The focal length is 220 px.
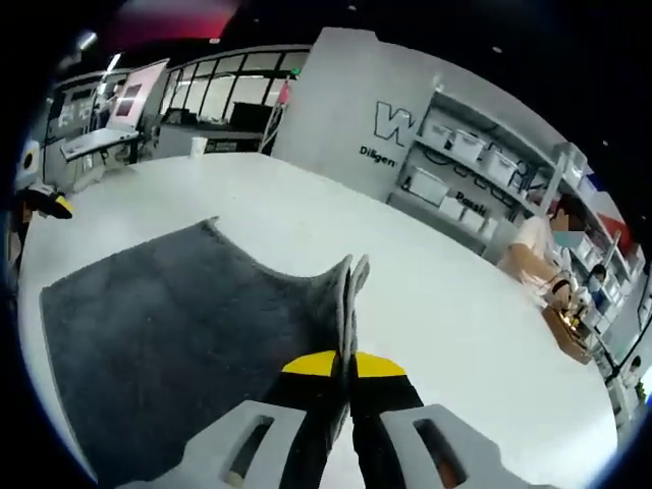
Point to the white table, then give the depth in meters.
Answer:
[459, 305], 0.413 meters

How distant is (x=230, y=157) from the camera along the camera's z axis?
2.741 ft

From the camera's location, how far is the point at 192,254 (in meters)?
0.26

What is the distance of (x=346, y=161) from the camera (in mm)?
2790

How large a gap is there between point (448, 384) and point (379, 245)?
14.35 inches

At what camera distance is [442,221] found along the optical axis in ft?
8.12

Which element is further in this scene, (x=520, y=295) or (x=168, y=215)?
(x=520, y=295)

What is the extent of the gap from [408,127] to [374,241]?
2609 mm

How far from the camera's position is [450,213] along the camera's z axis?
2.18 m

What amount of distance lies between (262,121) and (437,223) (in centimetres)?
292.2

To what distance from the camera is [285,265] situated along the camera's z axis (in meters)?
0.34

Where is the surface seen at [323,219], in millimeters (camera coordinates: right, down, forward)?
(-33, -85, 542)

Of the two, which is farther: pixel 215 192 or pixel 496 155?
pixel 496 155

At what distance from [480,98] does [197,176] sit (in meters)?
3.27

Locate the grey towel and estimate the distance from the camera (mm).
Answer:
(172, 327), 165 mm

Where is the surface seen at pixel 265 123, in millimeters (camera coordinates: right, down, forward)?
(-1072, -1946, 2701)

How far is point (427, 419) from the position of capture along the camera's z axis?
0.05 m

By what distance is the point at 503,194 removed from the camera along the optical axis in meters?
2.29

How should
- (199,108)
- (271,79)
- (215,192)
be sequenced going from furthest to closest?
(199,108)
(271,79)
(215,192)
